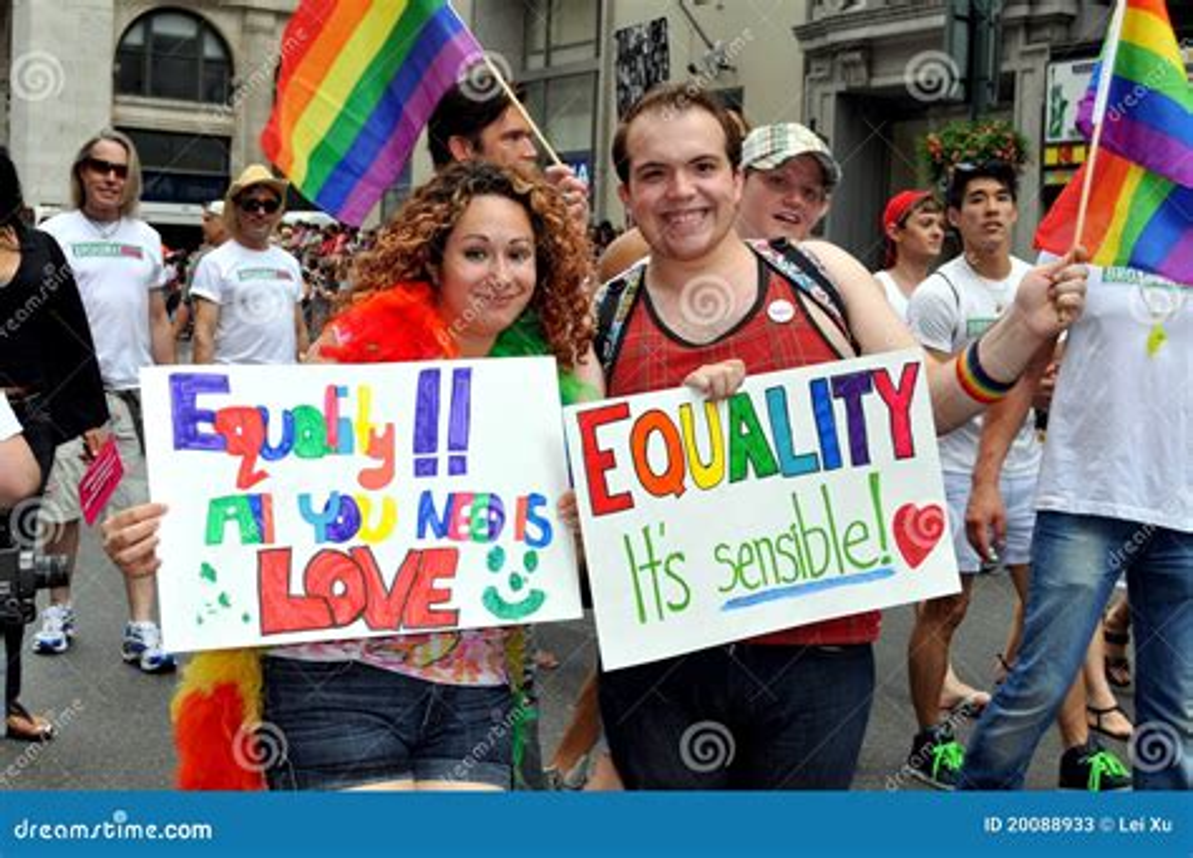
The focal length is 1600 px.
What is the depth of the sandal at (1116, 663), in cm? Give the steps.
Edge pixels: (1115, 631), (1117, 688)
Physical size across the view ≈ 22.3 cm
Size in the image = √((1117 − 1115)² + (688 − 631)²) = 57 px
Depth = focal length × physical size ÷ size in the image = 1600 × 22.3 ÷ 57 = 626.0 cm
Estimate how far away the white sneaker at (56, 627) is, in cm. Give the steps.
Edge pixels: (53, 605), (53, 655)
Physical size across the view ≈ 19.4 cm
Size in the image = 655 − 605 = 50 px
Depth = focal length × physical size ÷ size in the image = 1600 × 19.4 ÷ 50 = 620.8 cm
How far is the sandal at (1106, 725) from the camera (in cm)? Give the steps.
Edge pixels: (1088, 722), (1131, 722)
Physical size across the view ≈ 14.4 cm
Size in the image = 1131 − 1088 = 43 px
Depth = focal length × physical size ÷ size in the image = 1600 × 14.4 ÷ 43 = 535.8 cm
